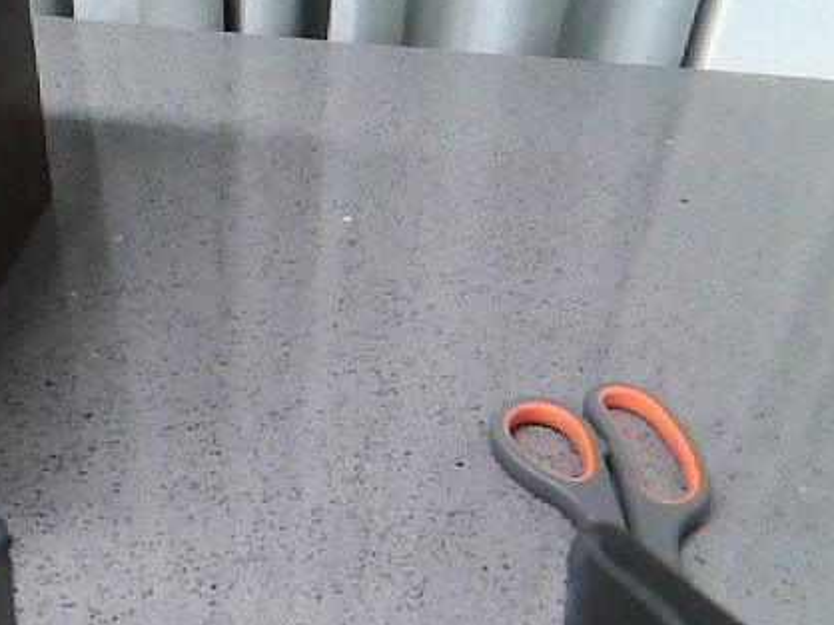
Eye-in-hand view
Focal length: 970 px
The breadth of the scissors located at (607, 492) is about 7.6 cm.
